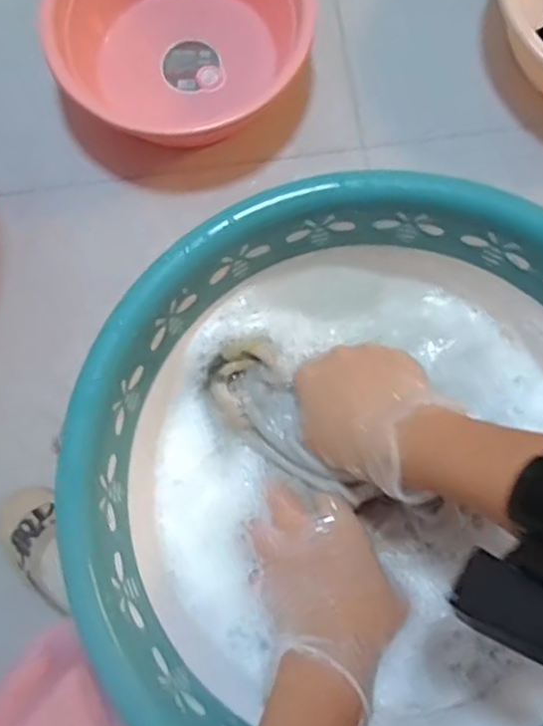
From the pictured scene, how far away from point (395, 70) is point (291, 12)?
1095 millimetres

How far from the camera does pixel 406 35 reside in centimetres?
174.3

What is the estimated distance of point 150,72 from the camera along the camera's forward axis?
853mm

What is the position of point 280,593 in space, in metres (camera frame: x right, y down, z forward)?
(0.006, 0.147, 0.448)

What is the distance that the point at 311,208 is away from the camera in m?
0.43

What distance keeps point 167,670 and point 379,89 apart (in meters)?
1.74

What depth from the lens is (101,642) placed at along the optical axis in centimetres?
37.5

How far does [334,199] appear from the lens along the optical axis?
1.414ft

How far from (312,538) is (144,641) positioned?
12.5 centimetres

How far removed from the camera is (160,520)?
46.5 centimetres

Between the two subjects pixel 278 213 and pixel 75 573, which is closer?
pixel 75 573

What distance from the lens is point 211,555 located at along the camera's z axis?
1.537 feet

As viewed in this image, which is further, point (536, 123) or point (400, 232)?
point (536, 123)

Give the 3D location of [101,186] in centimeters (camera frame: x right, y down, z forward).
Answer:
(-21.8, -22.6, 87.3)

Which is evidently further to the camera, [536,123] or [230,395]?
[536,123]

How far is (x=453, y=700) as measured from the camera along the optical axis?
442 mm

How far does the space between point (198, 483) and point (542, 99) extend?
2.222 feet

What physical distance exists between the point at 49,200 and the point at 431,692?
70.4cm

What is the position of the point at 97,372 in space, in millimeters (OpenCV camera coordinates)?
(-104, 6, 411)

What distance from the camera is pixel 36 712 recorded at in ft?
1.08

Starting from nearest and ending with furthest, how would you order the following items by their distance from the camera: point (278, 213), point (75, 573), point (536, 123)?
1. point (75, 573)
2. point (278, 213)
3. point (536, 123)

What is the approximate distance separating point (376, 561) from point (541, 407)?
155mm

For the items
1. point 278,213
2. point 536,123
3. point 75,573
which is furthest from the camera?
point 536,123
